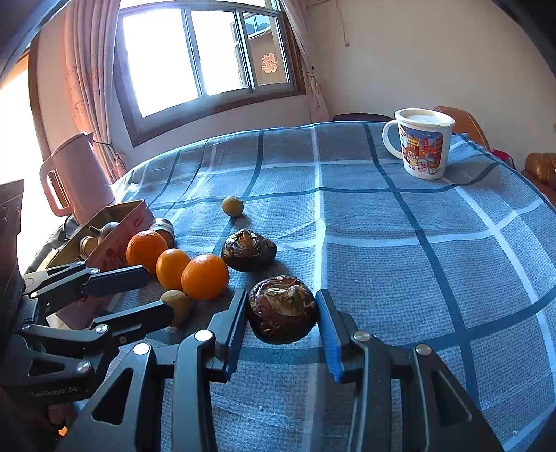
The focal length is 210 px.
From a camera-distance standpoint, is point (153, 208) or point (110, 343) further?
point (153, 208)

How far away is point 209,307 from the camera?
158mm

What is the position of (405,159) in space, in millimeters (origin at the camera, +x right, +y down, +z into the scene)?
(201, -129, 285)

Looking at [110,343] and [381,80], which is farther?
[381,80]

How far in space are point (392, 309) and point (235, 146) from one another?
400mm

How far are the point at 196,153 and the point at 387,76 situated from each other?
2.258 meters

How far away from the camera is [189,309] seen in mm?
148

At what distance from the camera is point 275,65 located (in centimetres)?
167.2

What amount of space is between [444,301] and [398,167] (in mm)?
265

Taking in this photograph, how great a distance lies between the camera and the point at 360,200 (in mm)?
244

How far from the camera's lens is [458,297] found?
4.69 inches

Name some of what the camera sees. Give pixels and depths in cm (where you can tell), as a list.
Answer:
- pink kettle (79, 178)
- blue checked tablecloth (400, 243): 17.8 cm
- dark brown wrinkled fruit (281, 308): 10.3 cm

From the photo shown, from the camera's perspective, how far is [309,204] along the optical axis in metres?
0.248

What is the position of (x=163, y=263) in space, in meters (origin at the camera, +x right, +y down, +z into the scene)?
(-0.103, 0.021, 0.167)

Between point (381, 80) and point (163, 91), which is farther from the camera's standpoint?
point (381, 80)

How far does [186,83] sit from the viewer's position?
110.5 centimetres

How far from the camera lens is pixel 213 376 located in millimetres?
63

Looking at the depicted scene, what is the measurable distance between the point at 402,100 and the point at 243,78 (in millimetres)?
1590
